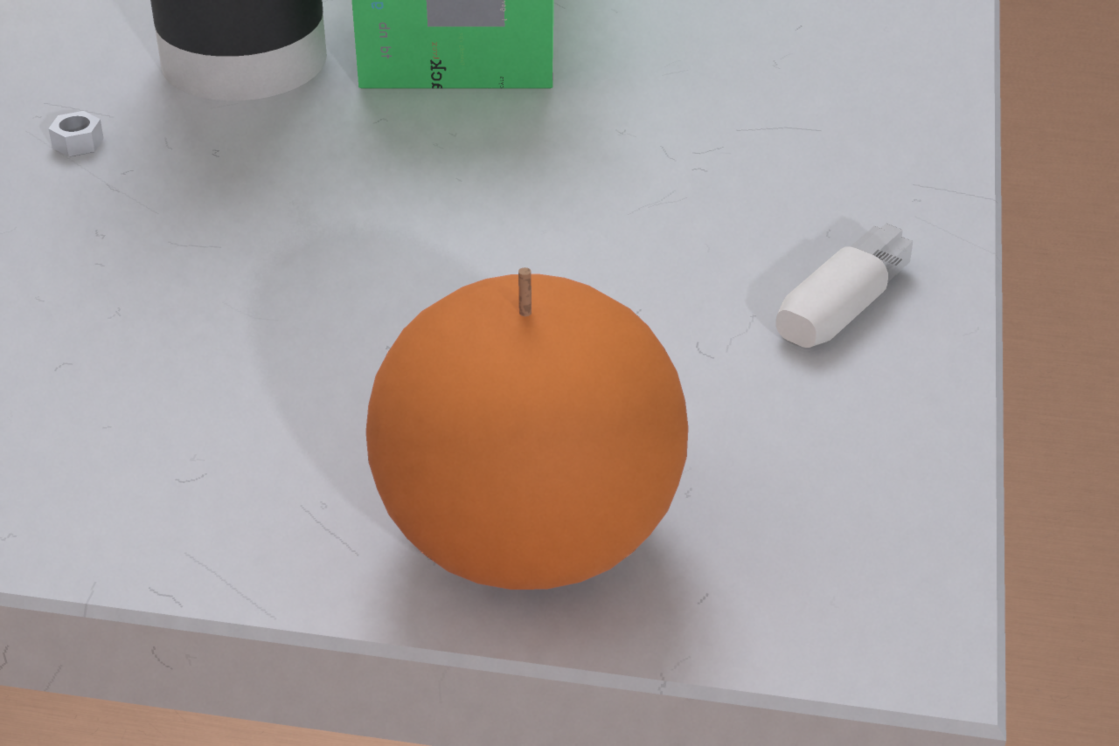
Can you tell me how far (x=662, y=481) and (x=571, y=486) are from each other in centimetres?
2.3

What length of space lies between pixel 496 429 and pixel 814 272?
0.140 m

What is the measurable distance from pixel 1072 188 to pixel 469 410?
1690mm

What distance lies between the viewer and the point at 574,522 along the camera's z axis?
14.31 inches

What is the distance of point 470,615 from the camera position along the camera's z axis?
392mm

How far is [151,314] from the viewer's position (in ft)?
1.558

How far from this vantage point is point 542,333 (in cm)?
36.7

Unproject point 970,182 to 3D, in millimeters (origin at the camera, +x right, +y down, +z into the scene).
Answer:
(115, -54, 522)

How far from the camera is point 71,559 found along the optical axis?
0.405m

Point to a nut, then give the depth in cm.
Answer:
(76, 134), 53.1 cm

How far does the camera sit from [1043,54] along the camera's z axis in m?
2.167

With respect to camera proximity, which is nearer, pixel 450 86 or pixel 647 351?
pixel 647 351

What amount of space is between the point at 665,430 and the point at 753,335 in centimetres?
10.2

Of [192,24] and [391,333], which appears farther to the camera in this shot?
[192,24]

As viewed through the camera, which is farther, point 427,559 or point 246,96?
point 246,96

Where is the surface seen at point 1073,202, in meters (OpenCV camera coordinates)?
(0.531, -0.176, 1.924)

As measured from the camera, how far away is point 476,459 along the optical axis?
0.359 metres

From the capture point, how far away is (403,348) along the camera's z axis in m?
0.377
